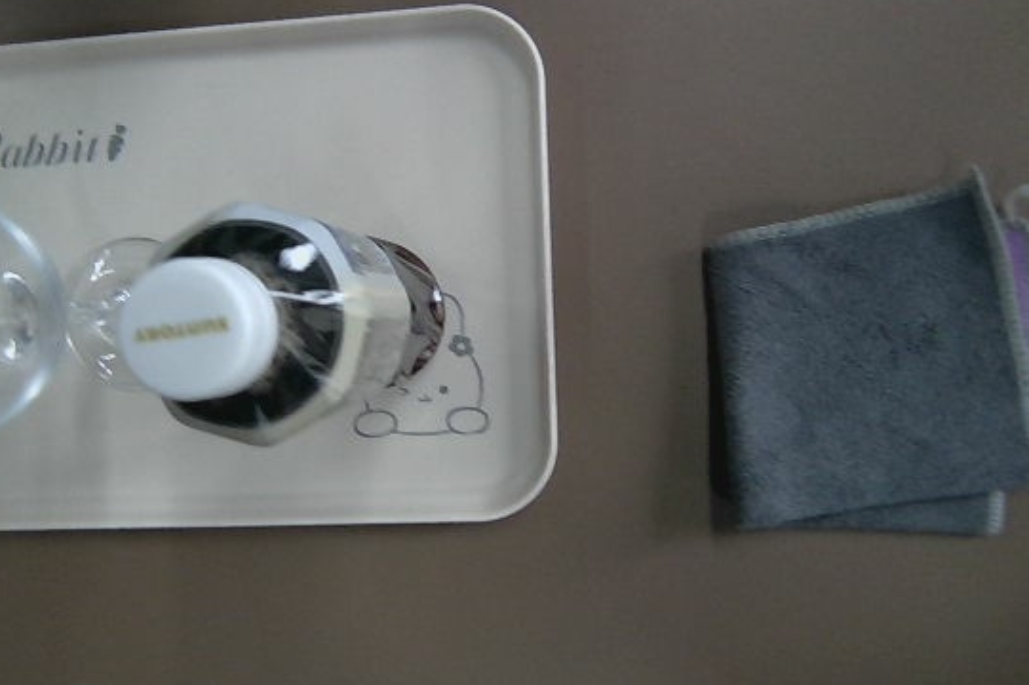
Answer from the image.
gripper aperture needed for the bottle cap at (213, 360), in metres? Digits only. 0.037
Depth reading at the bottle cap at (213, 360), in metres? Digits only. 0.203
